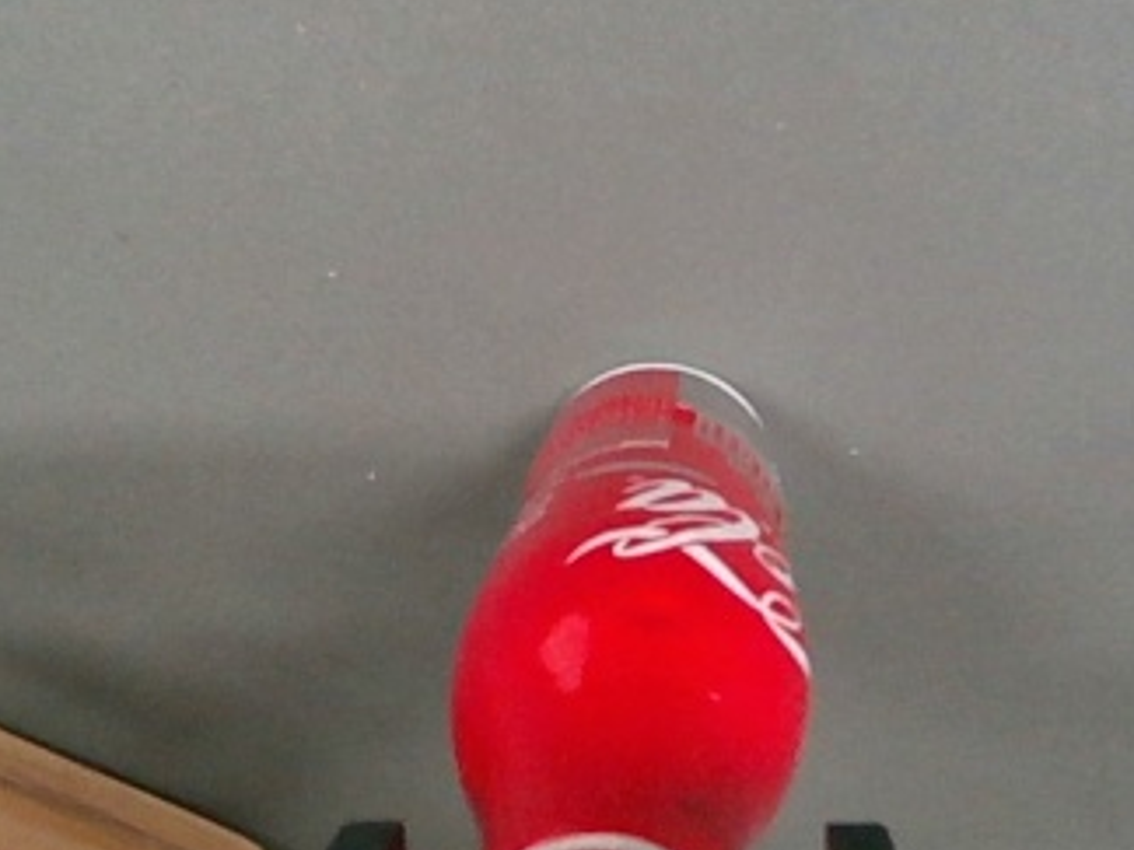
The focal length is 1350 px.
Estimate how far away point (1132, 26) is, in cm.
27.5
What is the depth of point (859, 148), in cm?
28.1
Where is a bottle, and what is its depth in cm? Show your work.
Location: (631, 669)
Edges: (455, 744), (769, 817)
Apparent span = √((769 - 455)² + (817 - 744)²) = 322 px
True span ≈ 4.2 cm
Depth = focal length × true span / apparent span = 1350 × 4.2 / 322 = 17.6 cm
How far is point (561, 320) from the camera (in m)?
0.290
